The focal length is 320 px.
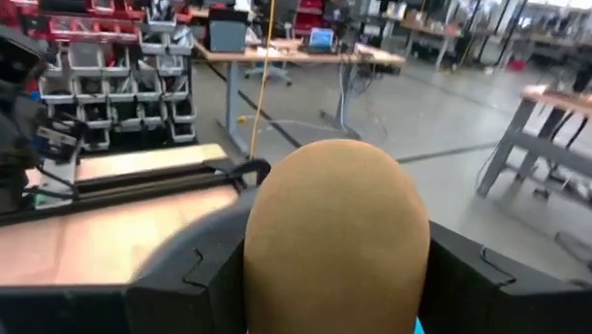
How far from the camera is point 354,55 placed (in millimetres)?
2672

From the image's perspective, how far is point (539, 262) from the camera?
1.867m

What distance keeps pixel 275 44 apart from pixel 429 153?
1.752 meters

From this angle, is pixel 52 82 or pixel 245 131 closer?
pixel 52 82

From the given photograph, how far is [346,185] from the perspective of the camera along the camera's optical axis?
0.233 feet

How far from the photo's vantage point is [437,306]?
0.079 meters

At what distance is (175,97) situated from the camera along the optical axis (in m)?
2.181

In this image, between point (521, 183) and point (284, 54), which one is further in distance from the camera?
point (521, 183)

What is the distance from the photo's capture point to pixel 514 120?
7.245 feet

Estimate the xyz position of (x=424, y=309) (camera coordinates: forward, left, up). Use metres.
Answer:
(0.084, -0.035, -0.038)

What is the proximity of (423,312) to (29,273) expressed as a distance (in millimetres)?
533

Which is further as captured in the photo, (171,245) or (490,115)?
(490,115)

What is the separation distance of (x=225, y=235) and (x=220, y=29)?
7.325 ft

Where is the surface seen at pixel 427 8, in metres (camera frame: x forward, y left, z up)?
(5.516, -2.312, 2.784)

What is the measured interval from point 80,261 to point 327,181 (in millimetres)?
511

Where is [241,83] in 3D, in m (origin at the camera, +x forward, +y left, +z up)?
(4.085, 0.705, 1.086)

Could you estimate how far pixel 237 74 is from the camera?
8.524 feet

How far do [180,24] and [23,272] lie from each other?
6.269ft

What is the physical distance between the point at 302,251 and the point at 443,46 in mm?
6948

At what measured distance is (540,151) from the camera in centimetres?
216.3

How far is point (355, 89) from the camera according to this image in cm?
326.7

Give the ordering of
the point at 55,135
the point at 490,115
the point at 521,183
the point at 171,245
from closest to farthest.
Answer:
1. the point at 171,245
2. the point at 55,135
3. the point at 521,183
4. the point at 490,115

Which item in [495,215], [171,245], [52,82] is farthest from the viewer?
[495,215]
